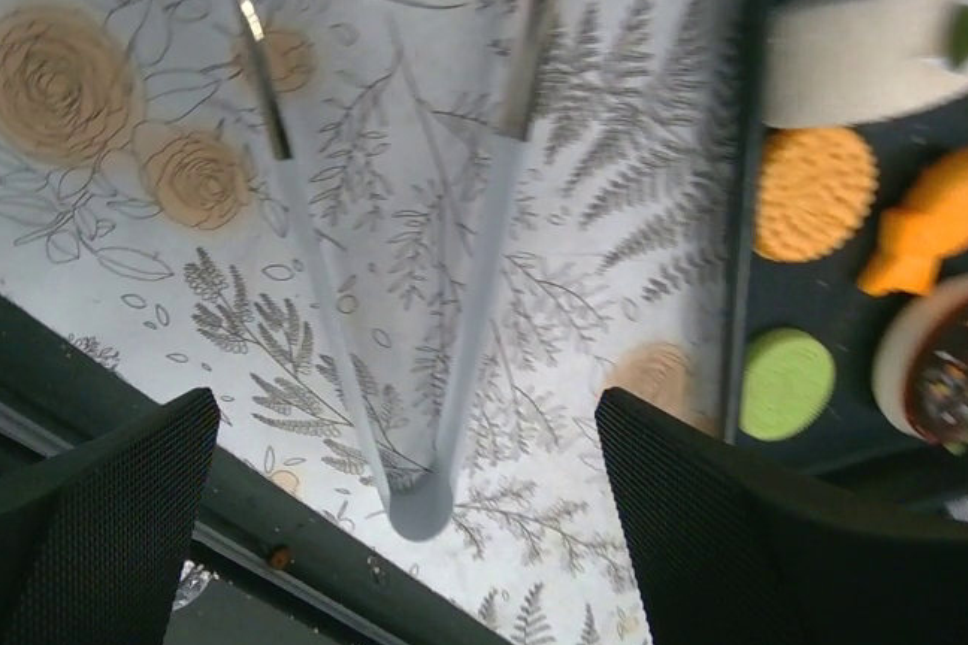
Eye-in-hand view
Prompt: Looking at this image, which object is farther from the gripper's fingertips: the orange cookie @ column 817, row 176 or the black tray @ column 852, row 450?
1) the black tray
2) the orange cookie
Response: 1)

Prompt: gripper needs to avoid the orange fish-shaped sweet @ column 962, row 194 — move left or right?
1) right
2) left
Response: 2)

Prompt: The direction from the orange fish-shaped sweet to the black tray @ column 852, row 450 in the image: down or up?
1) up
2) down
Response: 2)

